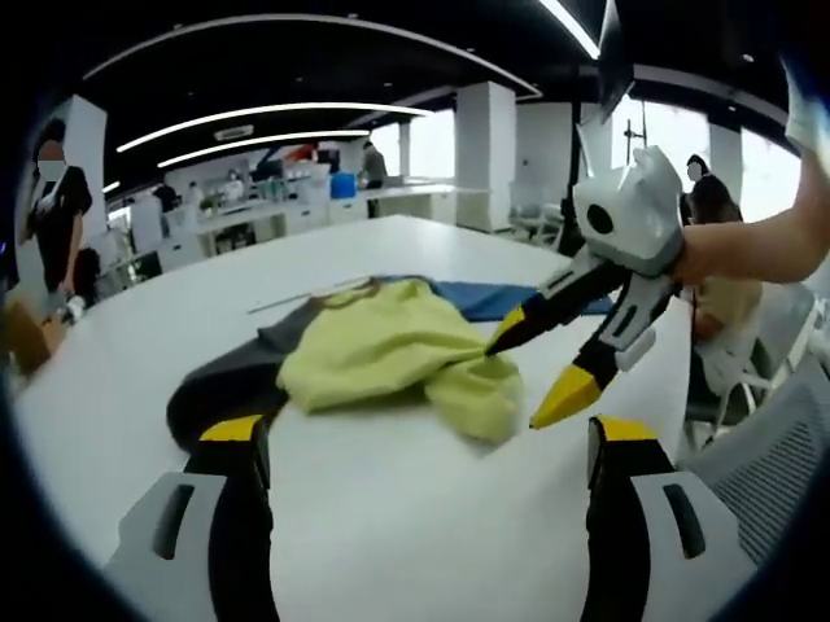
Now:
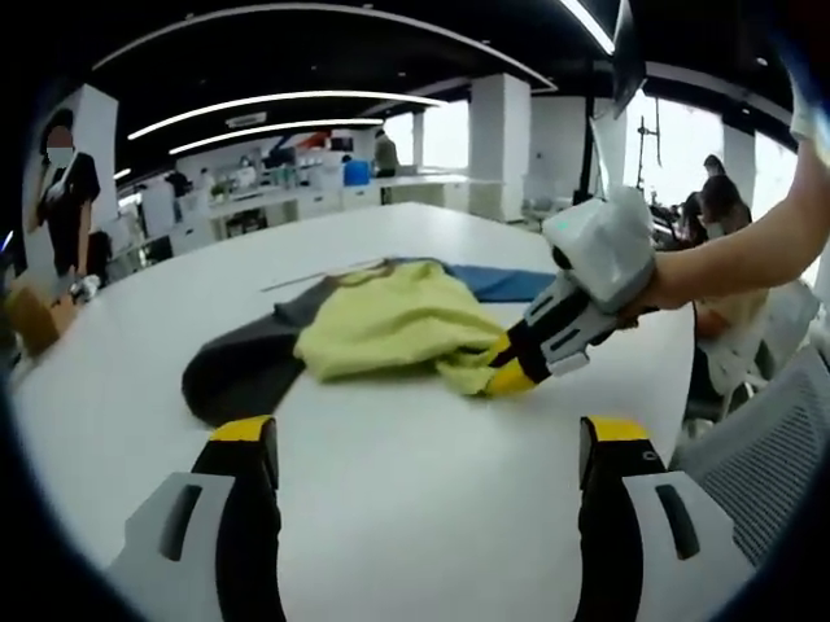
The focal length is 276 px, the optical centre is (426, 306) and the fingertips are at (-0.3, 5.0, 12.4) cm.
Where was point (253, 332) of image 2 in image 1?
[237, 360]
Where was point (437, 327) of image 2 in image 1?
[422, 353]
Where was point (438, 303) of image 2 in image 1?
[425, 326]
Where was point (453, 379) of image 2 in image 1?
[442, 406]
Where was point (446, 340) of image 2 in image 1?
[434, 364]
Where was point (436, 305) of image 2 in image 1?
[422, 328]
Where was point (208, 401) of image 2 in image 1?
[192, 433]
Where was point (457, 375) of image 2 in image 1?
[446, 403]
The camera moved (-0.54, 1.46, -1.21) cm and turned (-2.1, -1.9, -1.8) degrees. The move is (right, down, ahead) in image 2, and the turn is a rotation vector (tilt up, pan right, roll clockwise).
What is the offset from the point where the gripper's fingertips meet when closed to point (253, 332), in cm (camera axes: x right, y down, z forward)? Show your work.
Same point in image 1: (237, 360)
Lens distortion: too large to triangulate
Estimated depth ≈ 26.9 cm
Right of the camera ≈ -19.7 cm
Down from the camera ≈ 3.0 cm
Offset = (right, down, depth) − fingertips = (-19.7, 3.0, 26.9) − (-0.3, 5.0, 12.4) = (-19.4, -2.0, 14.5) cm
Is that point where the fingertips would close? no
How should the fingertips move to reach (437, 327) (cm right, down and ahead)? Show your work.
Same point in image 1: (422, 353)
Lens distortion: small
Corrected for the turn = (422, 353) rotated by (2.1, 1.9, 1.8) degrees = (430, 343)
Shift in y = 343 − 327 = 16 px
Pixels from centre = 343 − 306 = 37 px
Depth = (focal length × move down − pixels from centre × move ahead) / shift = (276 × 1.46 − 37 × (-1.21)) / 16 = (402.96 − (-44.77)) / 16 = 447.73 / 16 = 28.0 cm
Right of the camera = (x − centre x) × depth / focal length = (437 − 426) × 28.0 / 276 = 1.1 cm
Down from the camera = (y − centre y) × depth / focal length = (327 − 306) × 28.0 / 276 = 2.1 cm
Offset = (right, down, depth) − fingertips = (1.1, 2.1, 28.0) − (-0.3, 5.0, 12.4) = (1.4, -2.9, 15.6) cm
Is that point where the fingertips would close? no
